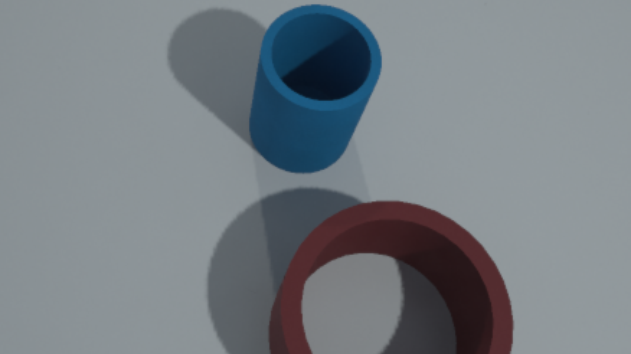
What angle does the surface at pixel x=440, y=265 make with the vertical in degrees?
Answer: 0 deg
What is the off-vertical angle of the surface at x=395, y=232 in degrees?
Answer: 0 deg
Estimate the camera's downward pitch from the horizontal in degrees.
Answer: 66 deg
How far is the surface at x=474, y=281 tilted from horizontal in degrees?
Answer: 89 deg
